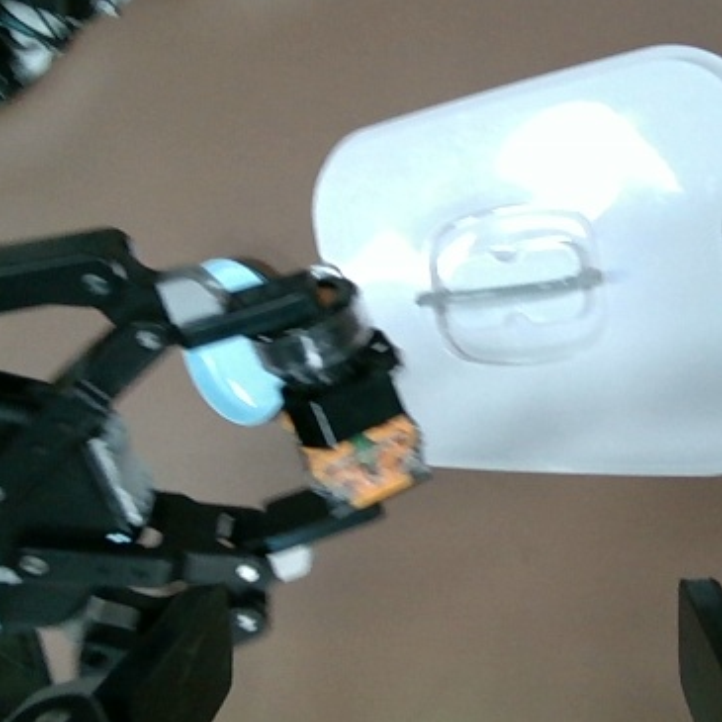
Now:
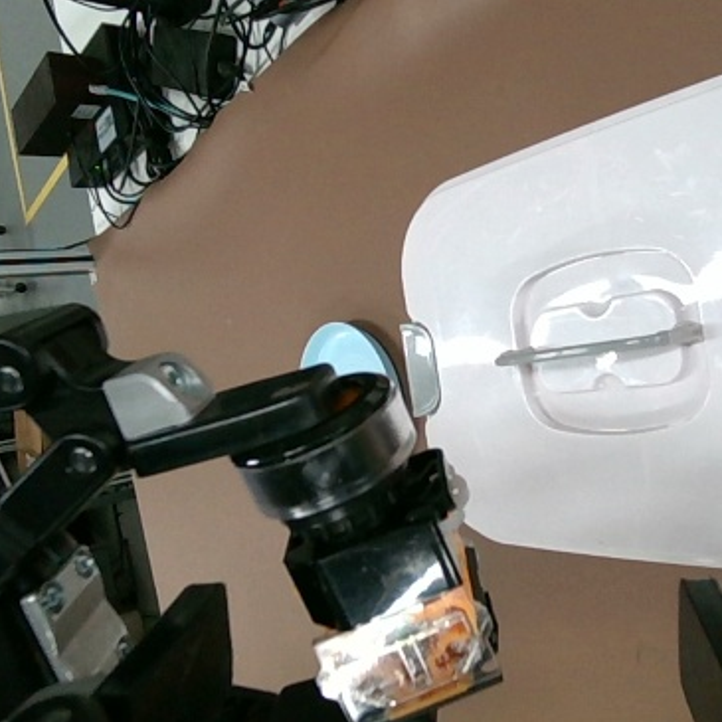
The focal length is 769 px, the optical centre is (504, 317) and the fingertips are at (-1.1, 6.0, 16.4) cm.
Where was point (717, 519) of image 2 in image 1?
[608, 433]
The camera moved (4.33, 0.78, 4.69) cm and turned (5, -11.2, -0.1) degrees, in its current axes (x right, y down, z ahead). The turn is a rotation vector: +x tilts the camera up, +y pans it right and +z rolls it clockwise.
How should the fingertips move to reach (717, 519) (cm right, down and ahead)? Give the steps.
Match in image 1: (608, 433)
Lens distortion: small
With the camera's turn undone = (608, 433) rotated by (-5, 11.2, 0.1) degrees = (771, 511)
Parallax in x = 771 - 717 = 54 px
Pixels from centre = 771 - 504 = 267 px
Depth = (focal length × move right - pixels from centre × move ahead) / parallax = (769 × 4.33 - 267 × 4.69) / 54 = (3329.77 - 1252.23) / 54 = 2077.54 / 54 = 38.5 cm
Right of the camera = (x - centre x) × depth / focal length = (717 - 504) × 38.5 / 769 = 10.7 cm
Down from the camera = (y - centre y) × depth / focal length = (519 - 317) × 38.5 / 769 = 10.1 cm
From the fingertips = (right, down, depth) - fingertips = (10.7, 10.1, 38.5) - (-1.1, 6.0, 16.4) = (11.8, 4.1, 22.1) cm
If I closed now, would that point be between the fingertips? no
